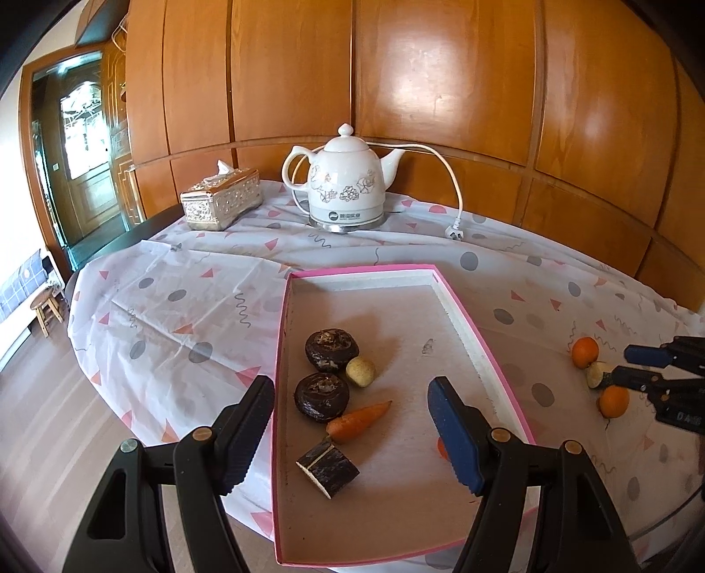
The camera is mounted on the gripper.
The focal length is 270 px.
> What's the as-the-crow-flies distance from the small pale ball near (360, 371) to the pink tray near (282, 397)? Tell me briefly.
Roughly 6.8 cm in a straight line.
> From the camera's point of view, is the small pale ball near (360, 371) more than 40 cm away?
no
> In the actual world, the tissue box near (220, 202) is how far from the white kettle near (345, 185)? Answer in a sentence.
That's roughly 26.6 cm.
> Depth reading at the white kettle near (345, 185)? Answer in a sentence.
I'd say 42.5 cm.
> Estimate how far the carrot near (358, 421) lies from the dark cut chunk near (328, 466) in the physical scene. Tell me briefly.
About 4.9 cm apart.
